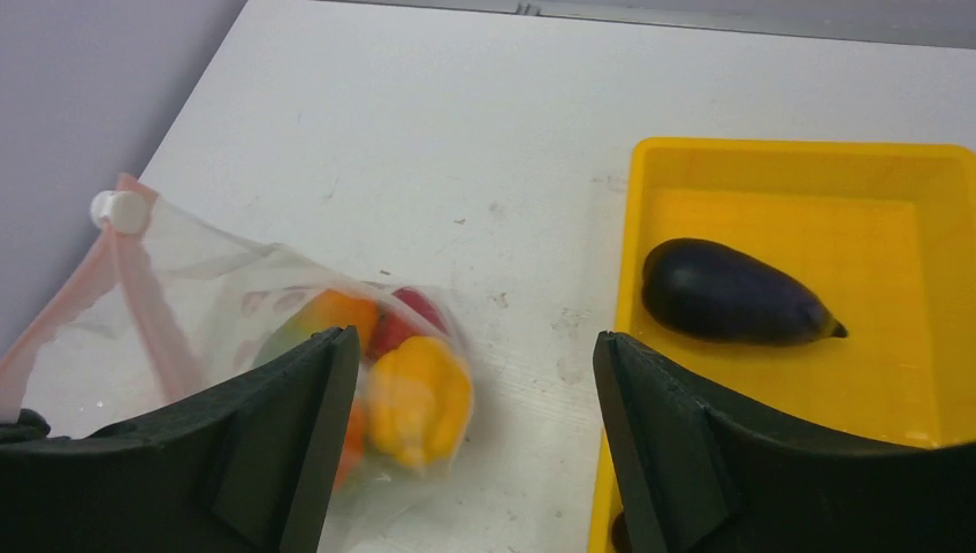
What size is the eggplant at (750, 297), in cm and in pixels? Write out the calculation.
Real span ≈ 13.1 cm
Edge pixels: (643, 280), (827, 309)
Apparent span = √((827 - 643)² + (309 - 280)²) = 186 px
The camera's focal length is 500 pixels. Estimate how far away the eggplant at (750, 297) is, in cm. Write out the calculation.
Depth = focal length · real span / apparent span = 500 · 13.1 / 186 = 35.2 cm
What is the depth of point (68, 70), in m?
0.566
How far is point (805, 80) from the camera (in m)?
0.486
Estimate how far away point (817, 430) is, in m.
0.075
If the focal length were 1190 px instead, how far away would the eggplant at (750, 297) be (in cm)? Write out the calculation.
Depth = focal length · real span / apparent span = 1190 · 13.1 / 186 = 83.8 cm
